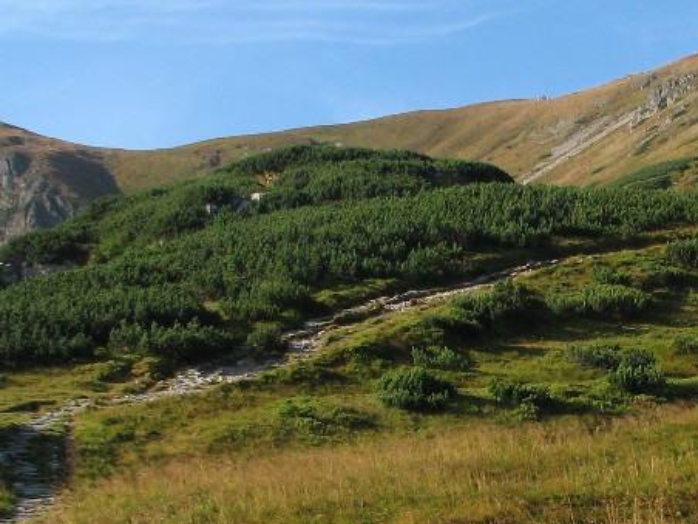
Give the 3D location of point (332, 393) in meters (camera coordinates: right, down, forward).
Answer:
(-0.42, 4.02, 24.91)

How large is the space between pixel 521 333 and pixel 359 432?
10.5m

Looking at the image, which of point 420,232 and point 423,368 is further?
point 420,232

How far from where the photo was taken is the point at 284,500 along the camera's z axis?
13.1 m

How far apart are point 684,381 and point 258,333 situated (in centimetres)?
1442

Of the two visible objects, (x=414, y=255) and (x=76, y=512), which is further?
(x=414, y=255)

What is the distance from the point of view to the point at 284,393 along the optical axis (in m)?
24.9

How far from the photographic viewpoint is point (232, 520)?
12.4 m

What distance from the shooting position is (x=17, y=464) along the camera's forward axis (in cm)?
1877

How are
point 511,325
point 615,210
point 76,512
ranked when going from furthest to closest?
point 615,210 > point 511,325 > point 76,512

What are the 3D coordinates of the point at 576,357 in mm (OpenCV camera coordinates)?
(7664, 3215, 26496)

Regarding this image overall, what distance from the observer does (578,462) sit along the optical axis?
14190 mm

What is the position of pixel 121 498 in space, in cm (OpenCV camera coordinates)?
(-388, 415, 1476)

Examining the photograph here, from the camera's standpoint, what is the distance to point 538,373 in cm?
2566

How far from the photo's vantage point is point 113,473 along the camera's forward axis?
1841cm

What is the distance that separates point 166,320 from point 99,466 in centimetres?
1223

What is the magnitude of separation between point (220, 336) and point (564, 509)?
63.8ft

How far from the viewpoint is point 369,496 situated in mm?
12989

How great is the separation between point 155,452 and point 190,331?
914 cm

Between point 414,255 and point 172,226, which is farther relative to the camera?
point 172,226

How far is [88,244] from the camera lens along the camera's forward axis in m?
51.8

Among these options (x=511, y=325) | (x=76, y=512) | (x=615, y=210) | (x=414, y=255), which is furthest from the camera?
(x=615, y=210)

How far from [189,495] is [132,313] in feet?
58.2
